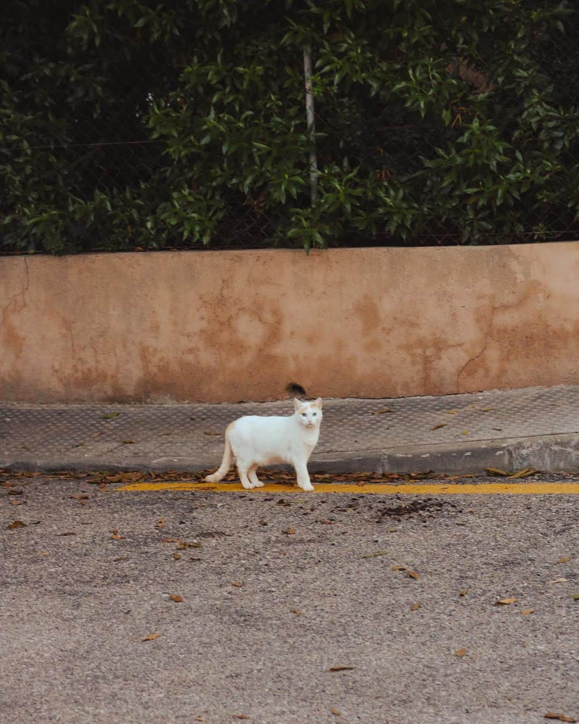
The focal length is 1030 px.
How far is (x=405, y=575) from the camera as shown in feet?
14.1

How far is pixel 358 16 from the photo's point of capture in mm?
7297

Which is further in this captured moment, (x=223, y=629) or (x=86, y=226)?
(x=86, y=226)

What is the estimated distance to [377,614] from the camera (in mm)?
3898

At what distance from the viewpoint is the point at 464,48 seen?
729 cm

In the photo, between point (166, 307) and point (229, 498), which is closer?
point (229, 498)

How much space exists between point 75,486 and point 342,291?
235cm

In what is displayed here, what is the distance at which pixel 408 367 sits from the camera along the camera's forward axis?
7215 mm

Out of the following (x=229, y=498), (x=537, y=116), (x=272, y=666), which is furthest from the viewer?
(x=537, y=116)

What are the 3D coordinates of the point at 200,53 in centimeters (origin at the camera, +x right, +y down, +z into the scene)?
(-65, -228, 759)

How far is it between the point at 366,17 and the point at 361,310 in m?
2.08

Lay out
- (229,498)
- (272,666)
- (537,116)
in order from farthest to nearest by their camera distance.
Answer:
1. (537,116)
2. (229,498)
3. (272,666)

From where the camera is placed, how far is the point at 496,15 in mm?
7234

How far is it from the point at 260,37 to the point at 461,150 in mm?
1677

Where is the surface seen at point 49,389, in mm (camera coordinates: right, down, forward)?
(-1798, 205, 7723)

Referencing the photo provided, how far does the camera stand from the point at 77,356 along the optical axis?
7.62 meters

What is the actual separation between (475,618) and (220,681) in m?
1.02

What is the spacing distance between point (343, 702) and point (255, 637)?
1.99 ft

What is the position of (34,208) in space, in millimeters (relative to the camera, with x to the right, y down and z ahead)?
(-1944, -1169, 7855)

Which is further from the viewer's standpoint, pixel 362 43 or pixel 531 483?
pixel 362 43

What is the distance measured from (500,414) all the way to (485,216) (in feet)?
5.05

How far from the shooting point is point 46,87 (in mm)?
7945

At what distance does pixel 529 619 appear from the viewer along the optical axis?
3771 mm
